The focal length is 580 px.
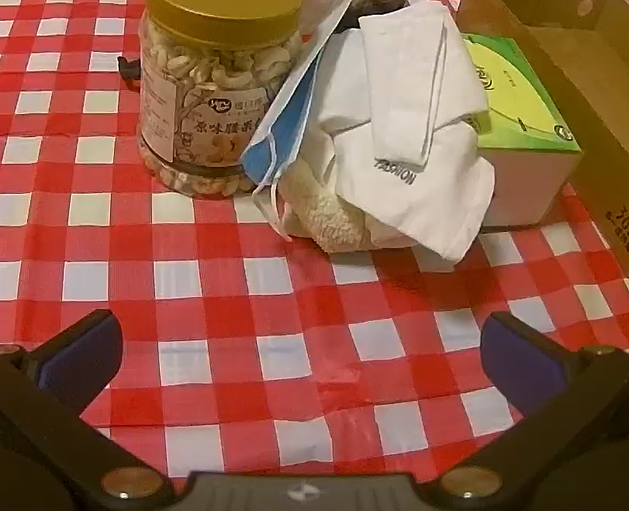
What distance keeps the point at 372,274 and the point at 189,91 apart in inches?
6.18

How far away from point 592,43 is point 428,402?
512 mm

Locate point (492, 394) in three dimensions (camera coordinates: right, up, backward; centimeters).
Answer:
(10.3, -8.3, -32.3)

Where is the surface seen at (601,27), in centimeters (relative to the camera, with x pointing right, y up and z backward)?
(35.7, 26.9, -60.9)

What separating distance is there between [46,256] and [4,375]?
273 millimetres

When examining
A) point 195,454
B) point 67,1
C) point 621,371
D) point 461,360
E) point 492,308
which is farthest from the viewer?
point 67,1

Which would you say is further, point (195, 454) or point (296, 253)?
point (296, 253)

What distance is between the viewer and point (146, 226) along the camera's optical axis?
35.8 cm

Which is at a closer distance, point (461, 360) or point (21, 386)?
point (21, 386)

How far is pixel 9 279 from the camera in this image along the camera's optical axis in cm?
31.3

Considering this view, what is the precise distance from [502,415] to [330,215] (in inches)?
6.09

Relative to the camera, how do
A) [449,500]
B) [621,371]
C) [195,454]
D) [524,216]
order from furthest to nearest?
[524,216] > [195,454] > [621,371] > [449,500]

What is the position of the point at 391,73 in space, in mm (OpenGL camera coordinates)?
(45, 105, -323)

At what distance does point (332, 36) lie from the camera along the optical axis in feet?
1.133

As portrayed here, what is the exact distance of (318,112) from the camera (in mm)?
333

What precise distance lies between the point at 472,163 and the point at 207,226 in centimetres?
16.9

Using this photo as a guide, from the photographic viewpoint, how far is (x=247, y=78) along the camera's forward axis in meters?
0.314

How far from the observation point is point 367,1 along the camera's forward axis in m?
0.340

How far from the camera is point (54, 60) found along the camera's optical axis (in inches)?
17.14

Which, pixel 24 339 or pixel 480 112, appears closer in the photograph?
pixel 24 339

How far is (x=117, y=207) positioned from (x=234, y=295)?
0.099m

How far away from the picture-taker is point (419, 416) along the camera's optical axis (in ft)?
1.009

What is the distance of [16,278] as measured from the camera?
12.34 inches
